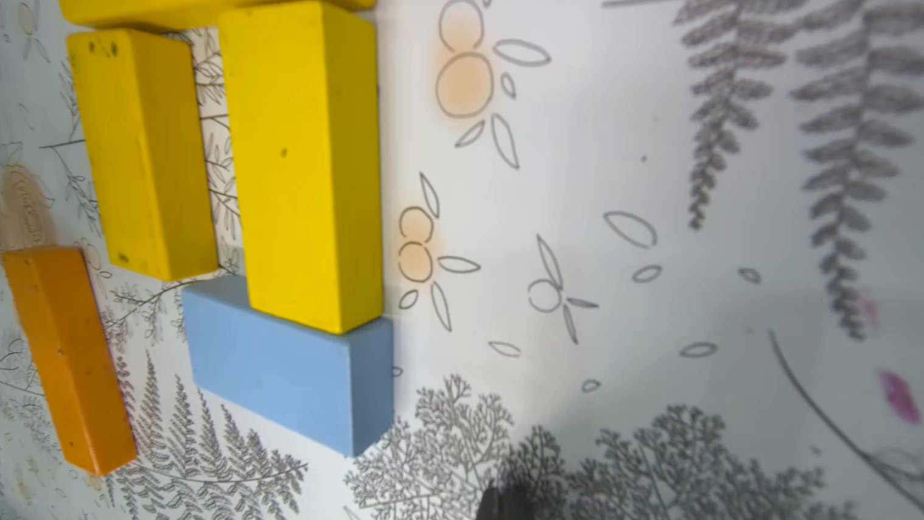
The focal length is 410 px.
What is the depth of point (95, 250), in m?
0.158
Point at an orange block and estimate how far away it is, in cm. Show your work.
Pixel: (47, 271)
Edges: (39, 247), (104, 474)
Size in the image = √((104 - 39)² + (474 - 247)²) = 236 px
Physical size ≈ 8.8 cm
Depth = focal length × physical size / size in the image = 410 × 8.8 / 236 = 15.3 cm
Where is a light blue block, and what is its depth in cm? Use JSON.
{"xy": [315, 380], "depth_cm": 9.5}
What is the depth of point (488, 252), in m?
0.087
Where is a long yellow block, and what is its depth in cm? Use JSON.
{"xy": [299, 50], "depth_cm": 7.8}
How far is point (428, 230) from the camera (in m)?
0.092
